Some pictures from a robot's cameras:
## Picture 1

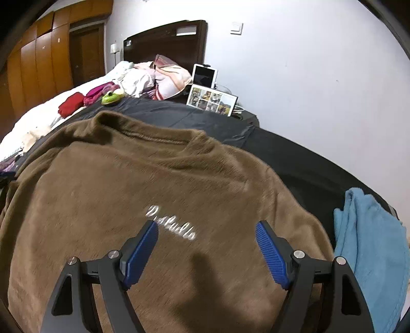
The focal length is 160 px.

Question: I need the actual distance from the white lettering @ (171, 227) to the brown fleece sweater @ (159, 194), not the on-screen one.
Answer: My estimate is 1.9 in.

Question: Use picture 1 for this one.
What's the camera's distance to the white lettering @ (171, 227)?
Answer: The depth is 6.6 in.

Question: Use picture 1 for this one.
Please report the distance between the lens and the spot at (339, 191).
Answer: I'd estimate 9.8 in.

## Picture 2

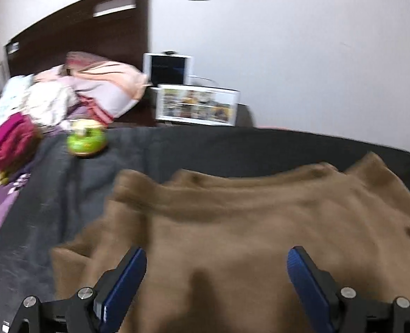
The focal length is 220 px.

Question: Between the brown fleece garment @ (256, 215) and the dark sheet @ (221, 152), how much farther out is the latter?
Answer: My estimate is 5.6 in.

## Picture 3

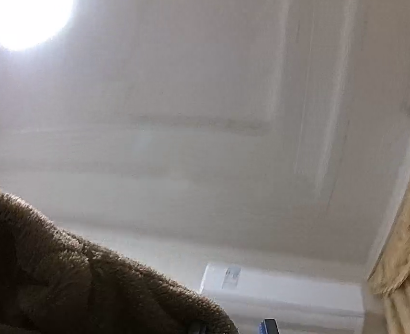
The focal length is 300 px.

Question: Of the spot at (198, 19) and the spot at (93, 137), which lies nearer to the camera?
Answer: The closer one is the spot at (198, 19).

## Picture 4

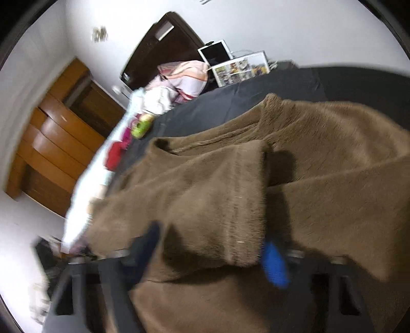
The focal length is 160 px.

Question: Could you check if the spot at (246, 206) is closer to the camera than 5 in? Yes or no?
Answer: yes

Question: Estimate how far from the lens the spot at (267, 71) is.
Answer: I'd say 19.2 in.

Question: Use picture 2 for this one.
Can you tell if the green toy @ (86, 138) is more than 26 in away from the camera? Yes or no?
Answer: no

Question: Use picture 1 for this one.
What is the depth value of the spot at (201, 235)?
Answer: Its depth is about 6.5 in.

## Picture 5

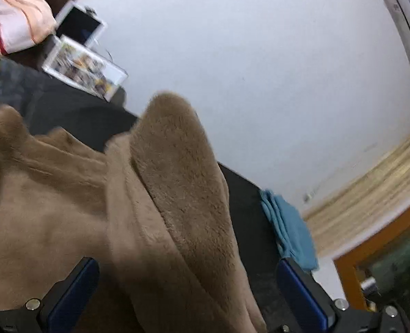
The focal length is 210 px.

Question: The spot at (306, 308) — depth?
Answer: Its depth is about 2.7 in.

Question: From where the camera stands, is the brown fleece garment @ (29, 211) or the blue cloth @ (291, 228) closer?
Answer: The brown fleece garment, by the look of it.

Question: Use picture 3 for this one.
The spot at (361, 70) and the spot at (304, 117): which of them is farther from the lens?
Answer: The spot at (304, 117), I'd say.

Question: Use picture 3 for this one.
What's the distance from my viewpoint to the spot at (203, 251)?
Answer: 70.5 in from the camera.

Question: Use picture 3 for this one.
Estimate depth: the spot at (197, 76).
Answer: I'd estimate 59.3 in.

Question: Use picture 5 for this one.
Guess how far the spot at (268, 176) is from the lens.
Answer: It's about 49.3 in away.

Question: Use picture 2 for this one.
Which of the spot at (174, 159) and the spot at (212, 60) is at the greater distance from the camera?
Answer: The spot at (212, 60) lies farther out.

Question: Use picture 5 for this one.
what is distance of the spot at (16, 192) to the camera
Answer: It's roughly 4.7 in from the lens.

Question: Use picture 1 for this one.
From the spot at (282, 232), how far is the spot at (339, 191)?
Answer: Estimated: 8.1 in.

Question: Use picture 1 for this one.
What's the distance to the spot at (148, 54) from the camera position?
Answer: About 46.7 in.

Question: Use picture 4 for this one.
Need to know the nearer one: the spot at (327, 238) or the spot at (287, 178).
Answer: Closer: the spot at (327, 238)

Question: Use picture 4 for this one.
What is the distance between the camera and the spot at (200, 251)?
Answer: 3.9 in from the camera.

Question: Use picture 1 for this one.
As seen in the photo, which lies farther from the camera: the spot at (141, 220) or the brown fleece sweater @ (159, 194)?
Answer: It's the brown fleece sweater @ (159, 194).

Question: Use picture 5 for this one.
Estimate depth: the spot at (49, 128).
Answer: Close to 8.5 in.

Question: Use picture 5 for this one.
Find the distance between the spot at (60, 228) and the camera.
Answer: Roughly 5.0 in from the viewpoint.

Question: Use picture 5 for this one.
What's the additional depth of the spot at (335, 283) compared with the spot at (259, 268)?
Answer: My estimate is 31.5 in.

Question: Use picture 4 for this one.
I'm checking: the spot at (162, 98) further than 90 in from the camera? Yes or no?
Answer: no

